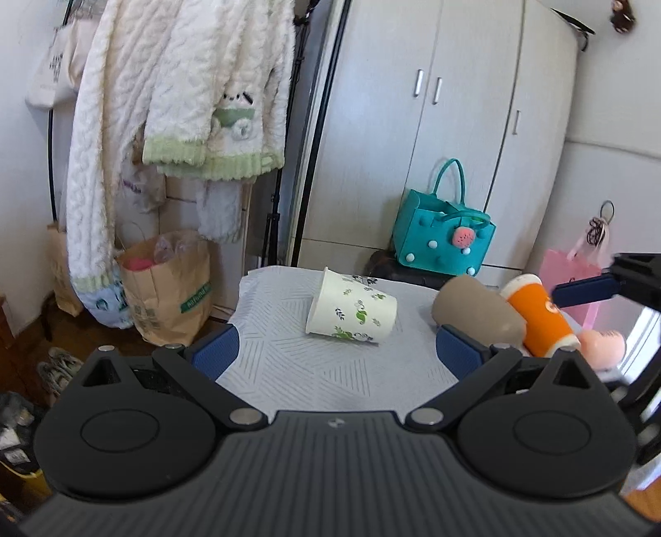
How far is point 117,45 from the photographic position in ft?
1.449

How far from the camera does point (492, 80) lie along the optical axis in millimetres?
855

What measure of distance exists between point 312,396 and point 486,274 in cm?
118.7

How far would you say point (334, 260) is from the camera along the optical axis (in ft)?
3.500

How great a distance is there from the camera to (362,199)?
3.264 ft

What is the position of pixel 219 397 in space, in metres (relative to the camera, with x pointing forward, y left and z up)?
(0.066, 0.028, -0.035)

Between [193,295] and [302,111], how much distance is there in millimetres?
775

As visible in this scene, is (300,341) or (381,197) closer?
(300,341)

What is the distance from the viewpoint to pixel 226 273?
1179 millimetres

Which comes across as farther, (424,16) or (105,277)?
(424,16)

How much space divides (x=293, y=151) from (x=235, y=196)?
0.339 metres

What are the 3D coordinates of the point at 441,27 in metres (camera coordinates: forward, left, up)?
(0.767, -0.359, 0.754)

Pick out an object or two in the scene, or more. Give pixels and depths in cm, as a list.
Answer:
- table (331,372): 26.2 cm
- floral paper cup (351,310): 28.3 cm

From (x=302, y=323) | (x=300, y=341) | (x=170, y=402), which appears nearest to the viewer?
(x=170, y=402)

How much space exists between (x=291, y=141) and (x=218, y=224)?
1.463 feet

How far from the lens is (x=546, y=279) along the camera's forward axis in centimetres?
97.3

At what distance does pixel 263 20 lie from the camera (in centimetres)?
50.7

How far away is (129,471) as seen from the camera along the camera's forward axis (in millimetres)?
36
